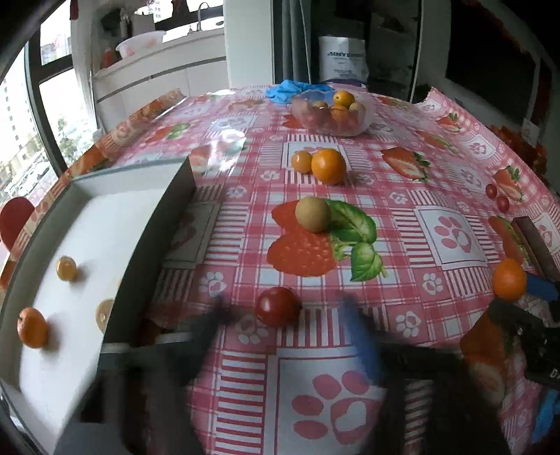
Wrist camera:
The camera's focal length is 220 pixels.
1. For this image, determine the depth of the brown kiwi-like fruit at [312, 218]. Reply in plain English.
It's about 15.2 centimeters away.
2. Find the depth of the red cherry tomato at [278, 310]. Reply in plain English.
That's 10.4 centimeters.
3. Quick one: depth of the grey tray at [164, 224]? Reply in plain English.
I'd estimate 14.4 centimeters.
4. Which is closer: pixel [219, 62], pixel [258, 364]? Reply in plain English.
Closer: pixel [258, 364]
5. What's the z-distance of pixel [146, 245] from the camera? Reply in plain English.
Around 12.1 centimeters.
